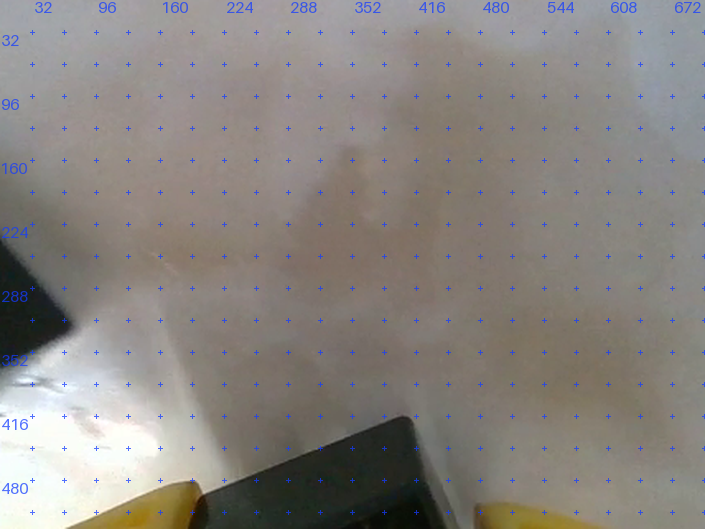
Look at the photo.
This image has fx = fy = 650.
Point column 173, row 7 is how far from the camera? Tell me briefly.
8.7 centimetres.
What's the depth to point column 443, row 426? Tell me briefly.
Somewhere near 9.4 centimetres.
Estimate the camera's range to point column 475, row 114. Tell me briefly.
That's 8.7 centimetres.
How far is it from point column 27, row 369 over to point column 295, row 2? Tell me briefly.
approx 6.6 centimetres
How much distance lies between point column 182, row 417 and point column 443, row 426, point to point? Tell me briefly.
It's about 3.9 centimetres.
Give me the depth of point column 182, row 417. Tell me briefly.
Roughly 9.5 centimetres from the viewpoint.
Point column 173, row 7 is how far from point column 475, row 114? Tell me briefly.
About 4.3 centimetres.
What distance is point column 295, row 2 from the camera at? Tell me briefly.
It's about 8.6 centimetres away.
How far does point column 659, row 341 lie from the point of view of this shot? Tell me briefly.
The depth is 9.1 centimetres.
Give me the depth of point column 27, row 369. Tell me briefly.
Maybe 9.5 centimetres.
